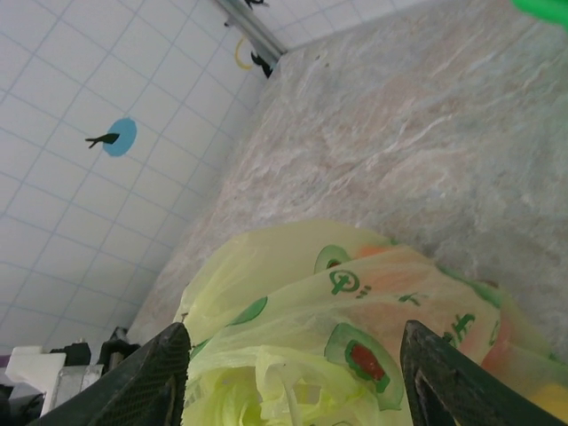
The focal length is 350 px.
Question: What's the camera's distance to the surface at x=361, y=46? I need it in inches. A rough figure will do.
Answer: approx. 23 inches

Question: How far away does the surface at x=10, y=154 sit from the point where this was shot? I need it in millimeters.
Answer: approx. 596 millimeters

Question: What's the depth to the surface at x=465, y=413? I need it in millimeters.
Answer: approx. 62 millimeters

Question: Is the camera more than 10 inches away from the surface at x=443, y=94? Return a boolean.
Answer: true

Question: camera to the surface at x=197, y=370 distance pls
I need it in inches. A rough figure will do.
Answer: approx. 6 inches

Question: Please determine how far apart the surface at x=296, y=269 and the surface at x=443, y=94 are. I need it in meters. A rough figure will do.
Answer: approx. 0.31 meters

